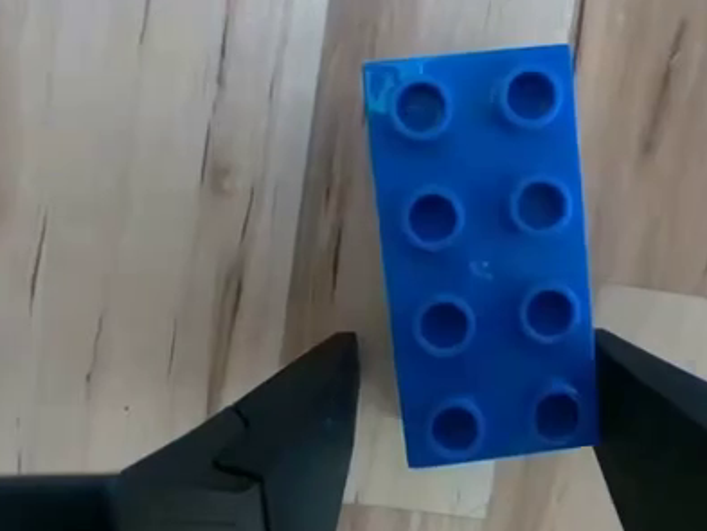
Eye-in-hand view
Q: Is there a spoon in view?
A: No, there isn't one.
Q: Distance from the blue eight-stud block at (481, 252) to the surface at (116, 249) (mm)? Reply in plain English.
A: 69 mm
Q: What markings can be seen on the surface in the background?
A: It has wood grain with dark, thin streaks running along it.
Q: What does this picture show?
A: A blue toy brick with eight hollow studs sits between two black gripper fingers above a light wooden surface.
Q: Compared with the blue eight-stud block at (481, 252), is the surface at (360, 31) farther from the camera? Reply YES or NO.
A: YES
